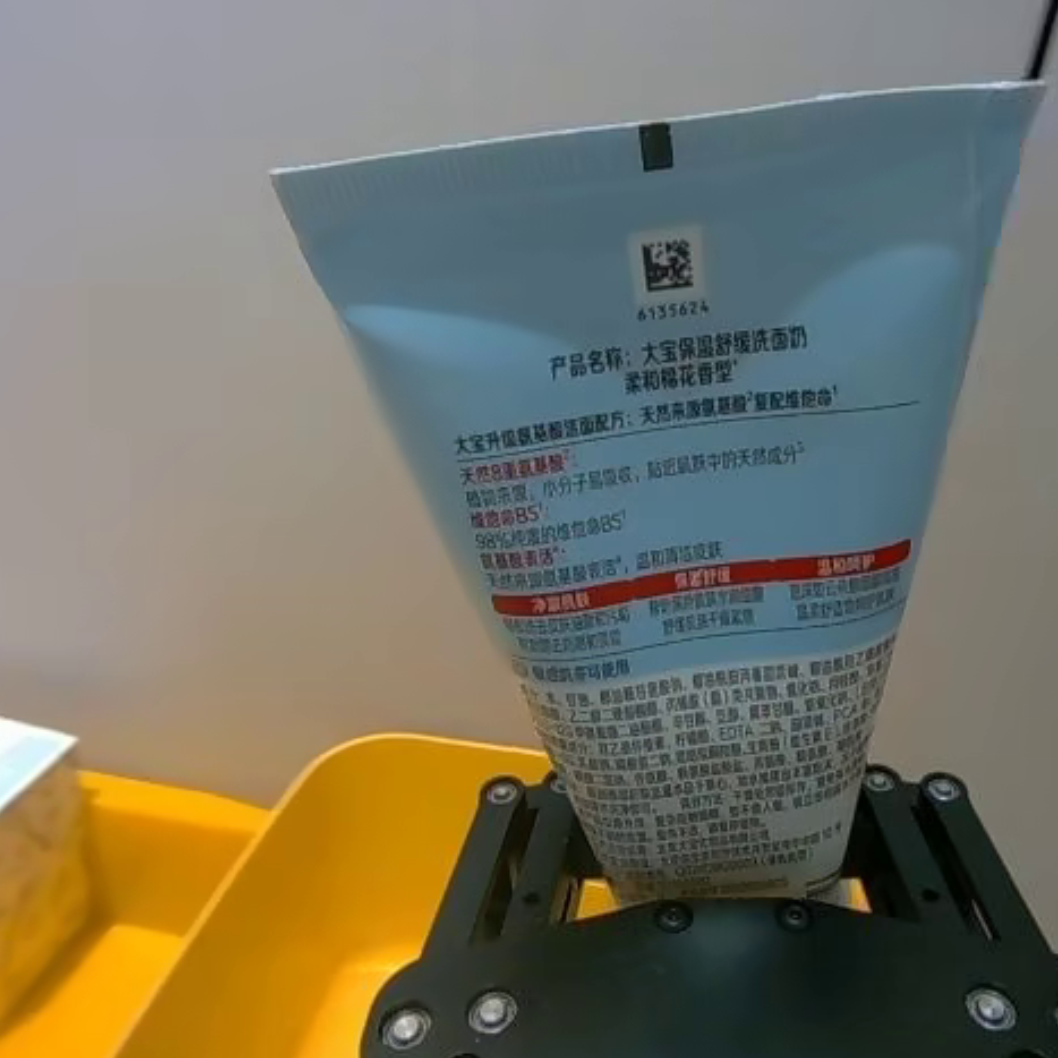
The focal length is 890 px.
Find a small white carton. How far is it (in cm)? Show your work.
Pixel: (10, 855)
Edge pixels: (11, 721), (11, 1011)
Span in pixels = 1011 - 721 = 290 px
Real span ≈ 11.0 cm
Distance from the camera = focal length · real span / span in pixels = 890 · 11.0 / 290 = 33.8 cm
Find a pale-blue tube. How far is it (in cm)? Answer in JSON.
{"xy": [664, 350], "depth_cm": 9.3}
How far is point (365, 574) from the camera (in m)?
0.320
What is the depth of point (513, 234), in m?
0.088
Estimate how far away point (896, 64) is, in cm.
23.5
